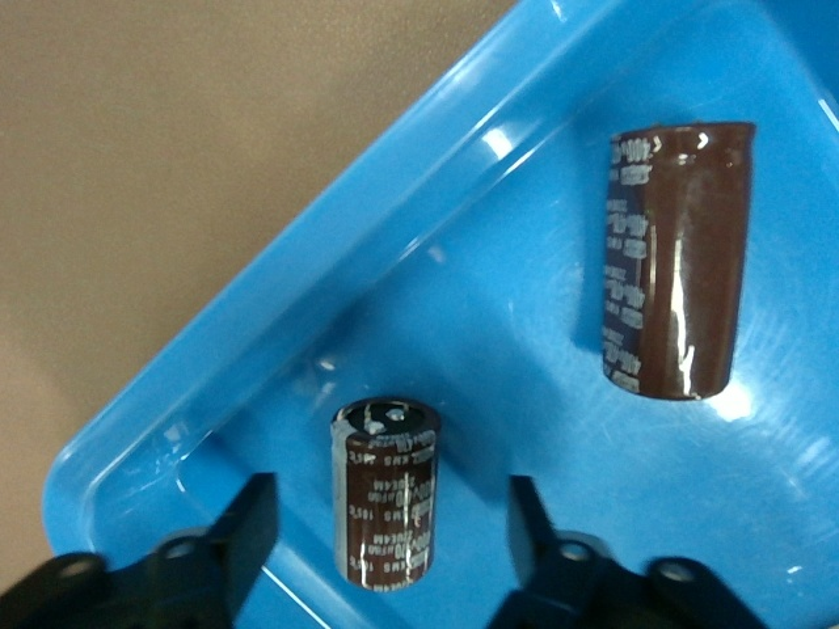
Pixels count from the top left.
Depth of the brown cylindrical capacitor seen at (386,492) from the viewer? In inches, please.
5.1 inches.
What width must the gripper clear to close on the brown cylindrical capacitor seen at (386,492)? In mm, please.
27 millimetres.
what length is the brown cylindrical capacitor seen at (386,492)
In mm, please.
52 millimetres.
